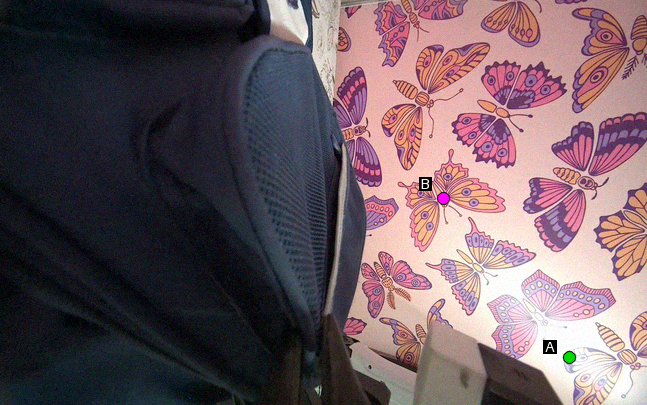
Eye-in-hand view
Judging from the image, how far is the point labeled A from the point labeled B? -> 483 millimetres
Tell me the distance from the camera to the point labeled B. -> 632 millimetres
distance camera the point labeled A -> 583 millimetres
